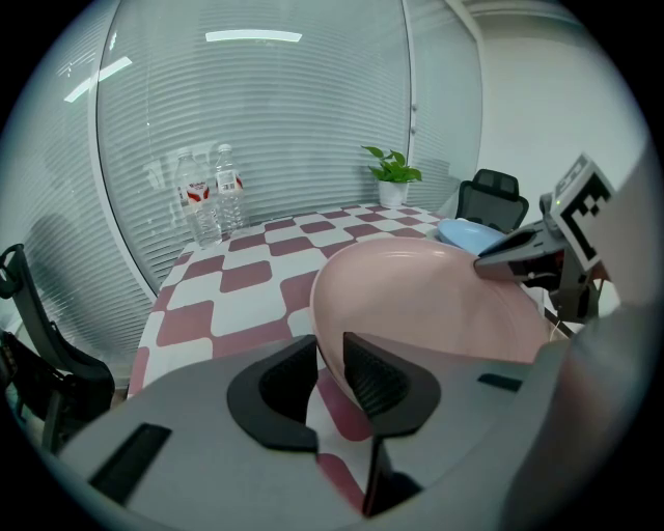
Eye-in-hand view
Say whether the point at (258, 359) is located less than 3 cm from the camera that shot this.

No

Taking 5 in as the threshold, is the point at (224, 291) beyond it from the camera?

Yes

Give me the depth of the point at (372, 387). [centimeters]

6.9 cm

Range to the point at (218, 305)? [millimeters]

178 mm

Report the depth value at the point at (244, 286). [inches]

8.3 in

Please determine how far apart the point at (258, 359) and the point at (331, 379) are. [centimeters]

7.8 cm

